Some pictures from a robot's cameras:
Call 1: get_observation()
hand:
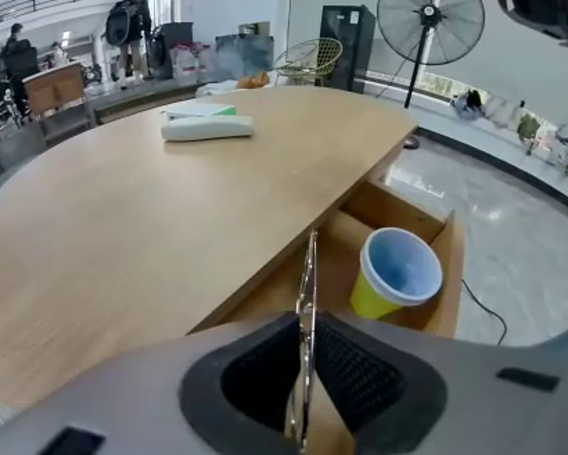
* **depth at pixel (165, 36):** 205.6 cm
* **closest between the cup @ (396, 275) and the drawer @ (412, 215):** The cup
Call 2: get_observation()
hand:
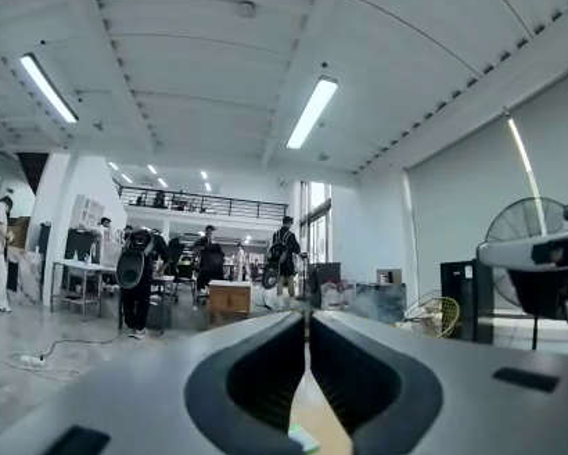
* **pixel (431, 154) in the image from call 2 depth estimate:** 243.2 cm
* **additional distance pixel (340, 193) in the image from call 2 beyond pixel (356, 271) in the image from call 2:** 81.0 cm
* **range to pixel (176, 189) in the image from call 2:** 598.6 cm
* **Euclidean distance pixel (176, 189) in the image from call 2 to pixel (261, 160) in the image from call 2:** 378.1 cm
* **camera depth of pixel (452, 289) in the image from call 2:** 156.6 cm
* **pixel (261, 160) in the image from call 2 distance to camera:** 353.2 cm
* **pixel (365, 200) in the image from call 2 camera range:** 374.4 cm
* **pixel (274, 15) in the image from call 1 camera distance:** 177.7 cm
